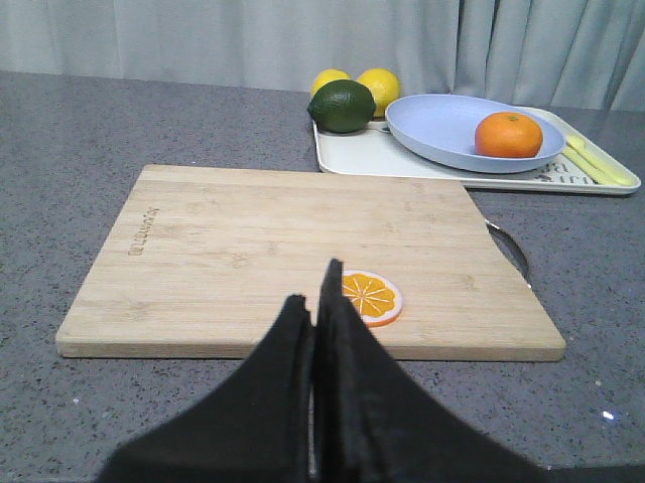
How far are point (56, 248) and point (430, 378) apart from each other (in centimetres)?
30.5

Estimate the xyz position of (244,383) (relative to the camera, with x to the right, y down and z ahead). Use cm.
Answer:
(-1.3, 2.6, 7.9)

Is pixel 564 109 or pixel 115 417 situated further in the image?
pixel 564 109

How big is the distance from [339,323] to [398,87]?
64.4 centimetres

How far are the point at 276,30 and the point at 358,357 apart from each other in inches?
29.10

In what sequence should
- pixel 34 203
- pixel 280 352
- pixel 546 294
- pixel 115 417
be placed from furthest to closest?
pixel 34 203 → pixel 546 294 → pixel 115 417 → pixel 280 352

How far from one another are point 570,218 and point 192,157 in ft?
1.36

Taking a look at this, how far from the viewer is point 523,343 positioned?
1.092 ft

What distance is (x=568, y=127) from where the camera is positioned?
0.72 meters

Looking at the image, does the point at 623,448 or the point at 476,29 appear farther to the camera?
the point at 476,29

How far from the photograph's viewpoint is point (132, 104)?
691 mm

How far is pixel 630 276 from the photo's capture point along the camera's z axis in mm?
437

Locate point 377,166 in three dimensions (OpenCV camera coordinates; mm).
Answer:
(64, -62, 582)

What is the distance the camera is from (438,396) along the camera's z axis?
12.12 inches

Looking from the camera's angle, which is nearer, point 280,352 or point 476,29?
point 280,352

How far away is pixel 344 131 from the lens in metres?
0.65

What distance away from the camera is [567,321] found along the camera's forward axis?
14.91 inches

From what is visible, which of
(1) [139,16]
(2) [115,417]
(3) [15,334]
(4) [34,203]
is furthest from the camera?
(1) [139,16]

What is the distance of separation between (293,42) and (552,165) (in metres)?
0.42

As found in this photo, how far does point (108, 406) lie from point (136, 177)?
283mm

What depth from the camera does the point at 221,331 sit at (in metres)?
0.32

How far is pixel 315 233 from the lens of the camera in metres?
0.42

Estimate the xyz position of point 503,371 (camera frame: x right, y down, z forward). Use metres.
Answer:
(0.119, 0.101, 0.330)
